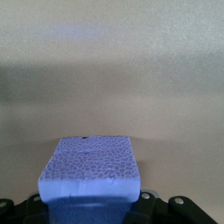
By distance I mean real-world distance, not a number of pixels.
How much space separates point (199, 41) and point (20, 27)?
0.13 m

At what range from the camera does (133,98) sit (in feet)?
0.48

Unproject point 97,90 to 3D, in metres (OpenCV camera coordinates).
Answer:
(-0.012, -0.017, 0.143)

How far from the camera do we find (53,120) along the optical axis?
14.7 cm

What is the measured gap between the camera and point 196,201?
0.578 feet

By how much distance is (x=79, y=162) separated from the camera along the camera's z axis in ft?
0.38

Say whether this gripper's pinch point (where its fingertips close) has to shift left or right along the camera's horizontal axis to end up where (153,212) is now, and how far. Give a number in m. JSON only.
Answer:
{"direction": "right", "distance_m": 0.037}

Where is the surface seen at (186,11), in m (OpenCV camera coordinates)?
(0.054, -0.072, 0.130)

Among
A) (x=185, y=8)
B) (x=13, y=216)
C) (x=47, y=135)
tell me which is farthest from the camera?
(x=47, y=135)

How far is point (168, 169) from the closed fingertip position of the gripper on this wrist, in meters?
0.07

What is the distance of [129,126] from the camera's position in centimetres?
15.2

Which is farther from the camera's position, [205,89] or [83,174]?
[205,89]

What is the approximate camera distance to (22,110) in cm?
14.4

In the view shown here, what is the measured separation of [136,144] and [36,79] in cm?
9.9

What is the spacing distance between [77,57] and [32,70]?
37 millimetres

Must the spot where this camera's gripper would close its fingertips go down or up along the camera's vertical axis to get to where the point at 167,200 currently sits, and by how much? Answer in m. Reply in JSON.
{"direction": "down", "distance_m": 0.025}

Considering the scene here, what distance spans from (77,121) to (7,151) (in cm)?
6.7

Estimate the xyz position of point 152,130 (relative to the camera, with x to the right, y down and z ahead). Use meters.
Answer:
(0.034, 0.016, 0.154)

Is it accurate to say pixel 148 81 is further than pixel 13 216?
Yes

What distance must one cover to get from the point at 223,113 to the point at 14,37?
0.18m

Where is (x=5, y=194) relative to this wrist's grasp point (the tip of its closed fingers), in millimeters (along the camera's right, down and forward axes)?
(-86, 18, 3)

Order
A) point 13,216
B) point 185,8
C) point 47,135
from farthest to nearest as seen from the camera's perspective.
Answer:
point 47,135, point 185,8, point 13,216

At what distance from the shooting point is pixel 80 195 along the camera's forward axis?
0.10m

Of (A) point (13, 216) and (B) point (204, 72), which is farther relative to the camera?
(B) point (204, 72)

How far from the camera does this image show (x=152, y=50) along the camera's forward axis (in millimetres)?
137

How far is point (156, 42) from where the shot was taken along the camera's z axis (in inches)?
5.33
